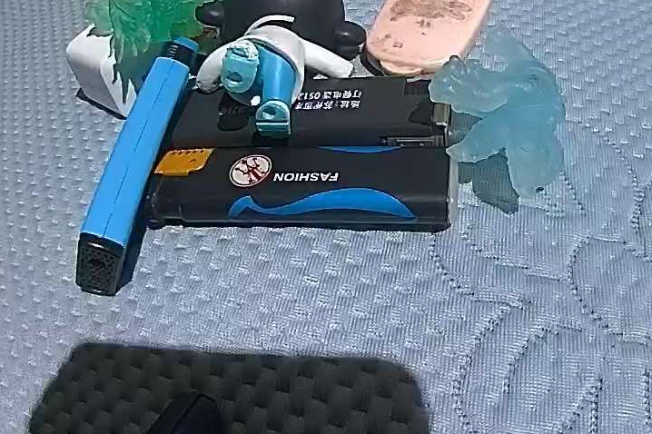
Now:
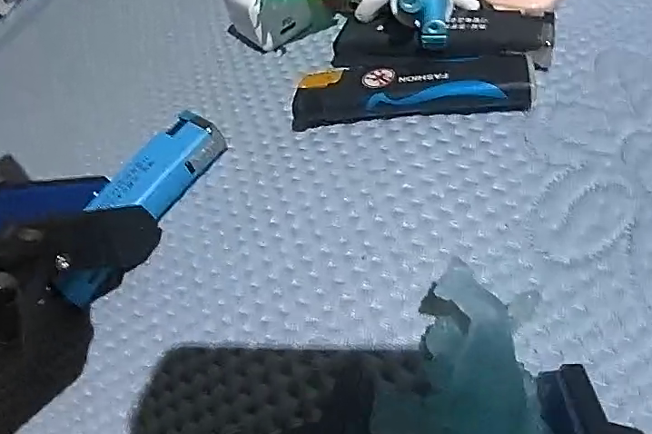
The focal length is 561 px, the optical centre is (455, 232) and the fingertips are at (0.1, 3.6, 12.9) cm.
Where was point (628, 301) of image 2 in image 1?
out of view
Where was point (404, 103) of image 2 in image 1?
[278, 212]
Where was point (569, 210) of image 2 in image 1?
[511, 371]
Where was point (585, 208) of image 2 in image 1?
[532, 367]
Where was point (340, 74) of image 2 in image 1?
[206, 159]
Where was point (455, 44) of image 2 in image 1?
[315, 131]
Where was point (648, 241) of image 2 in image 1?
[620, 409]
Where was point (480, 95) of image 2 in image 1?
[373, 211]
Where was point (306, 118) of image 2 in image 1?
[159, 217]
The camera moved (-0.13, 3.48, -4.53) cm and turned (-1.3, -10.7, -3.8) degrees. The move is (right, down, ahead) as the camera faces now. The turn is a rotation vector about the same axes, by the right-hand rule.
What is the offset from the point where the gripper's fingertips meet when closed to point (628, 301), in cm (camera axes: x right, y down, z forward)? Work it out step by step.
In image 1: out of view, so can't triangulate
Depth ≈ 13.8 cm
Right of the camera ≈ 4.4 cm
Down from the camera ≈ 1.8 cm
Offset = (right, down, depth) − fingertips = (4.4, 1.8, 13.8) − (0.1, 3.6, 12.9) = (4.3, -1.8, 0.9) cm
Between the fingers? maybe
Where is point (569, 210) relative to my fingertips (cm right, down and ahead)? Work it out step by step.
In image 1: (511, 371)
Lens distortion: small
Without the rotation = (511, 371) rotated by (1.3, 10.7, 3.8) degrees = (610, 369)
Shift in y = 369 − 210 = 159 px
Pixels from centre = 369 − 232 = 137 px
Depth = (focal length × move down − pixels from centre × move ahead) ÷ shift = (561 × 3.48 − 137 × (-4.53)) ÷ 159 = (1952.28 − (-620.61)) ÷ 159 = 2572.89 ÷ 159 = 16.2 cm
Right of the camera = (x − centre x) × depth ÷ focal length = (569 − 455) × 16.2 ÷ 561 = 3.3 cm
Down from the camera = (y − centre y) × depth ÷ focal length = (210 − 232) × 16.2 ÷ 561 = -0.6 cm
Offset = (right, down, depth) − fingertips = (3.3, -0.6, 16.2) − (0.1, 3.6, 12.9) = (3.2, -4.2, 3.3) cm
Between the fingers? no
